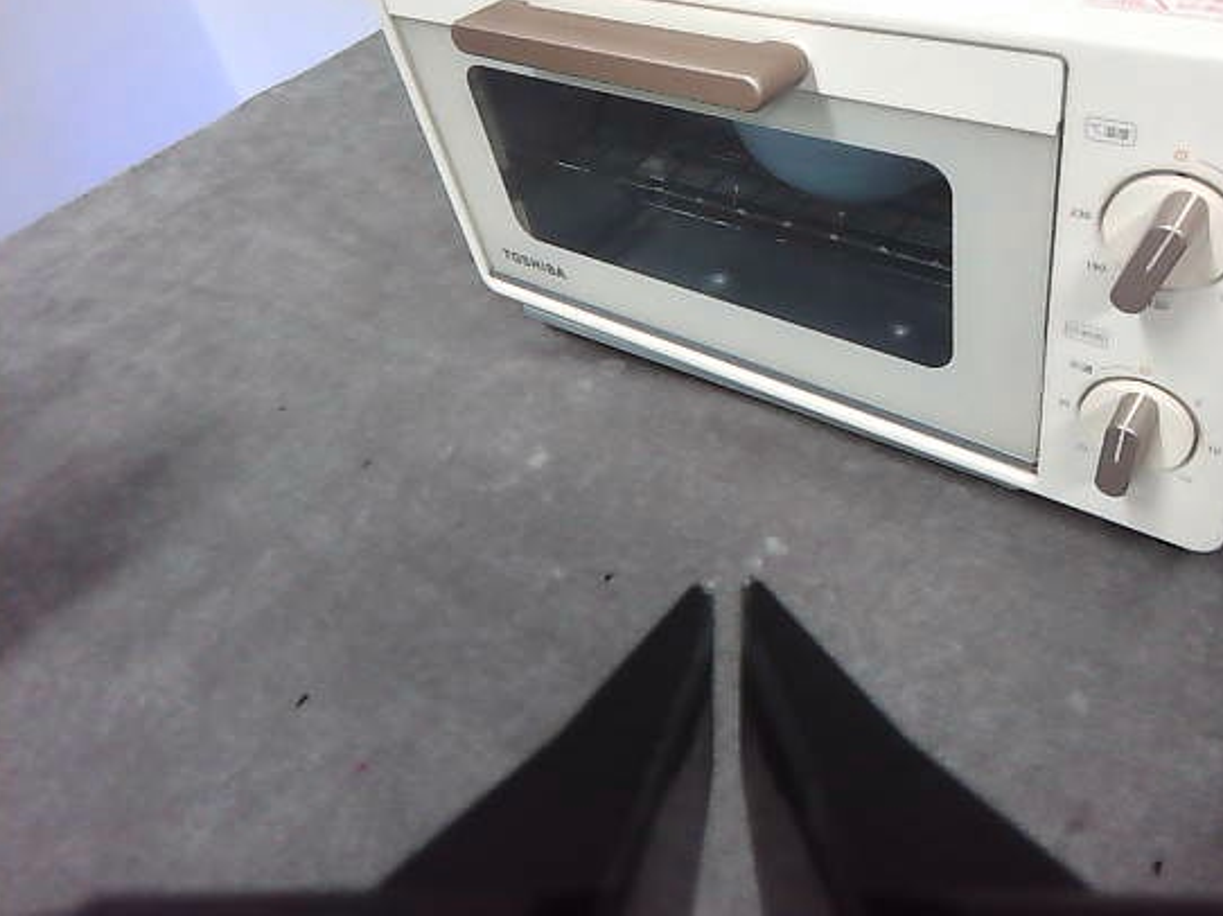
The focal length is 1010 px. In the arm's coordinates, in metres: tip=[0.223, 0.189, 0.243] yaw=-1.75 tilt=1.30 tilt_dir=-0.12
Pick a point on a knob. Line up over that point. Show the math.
Knob: at (1142, 425)
Where the gripper would land: below the picture
Offset right in the picture ≈ 0.106 m
Offset up in the picture ≈ 0.157 m
Picture right, in the arm's axes = (cos(yaw), sin(yaw)) = (cos(-1.75), sin(-1.75)) = (-0.178, -0.984)
Picture up, in the arm's axes = (-sin(yaw), cos(yaw)) = (0.984, -0.178)
Move = offset right × picture right + offset up × picture up = 0.106 × (-0.178, -0.984) + 0.157 × (0.984, -0.178) = (0.136, -0.132) m
Target = tip + move = (0.223, 0.189) + (0.136, -0.132) = (0.359, 0.057) m
Distance to move = √(0.136² + (-0.132)²) = 0.190 m
Lined up to begin with (within 0.02 m)? 0.190 ≥ 0.02, so no
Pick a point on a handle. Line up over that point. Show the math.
Handle: at (741, 75)
Where the gripper would land: below the picture
Offset right in the picture ≈ 0.001 m
Offset up in the picture ≈ 0.213 m
Picture right, in the arm's axes = (cos(yaw), sin(yaw)) = (cos(-1.75), sin(-1.75)) = (-0.178, -0.984)
Picture up, in the arm's axes = (-sin(yaw), cos(yaw)) = (0.984, -0.178)
Move = offset right × picture right + offset up × picture up = 0.001 × (-0.178, -0.984) + 0.213 × (0.984, -0.178) = (0.209, -0.039) m
Target = tip + move = (0.223, 0.189) + (0.209, -0.039) = (0.432, 0.150) m
Distance to move = √(0.209² + (-0.039)²) = 0.213 m
Lined up to begin with (within 0.02 m)? 0.213 ≥ 0.02, so no
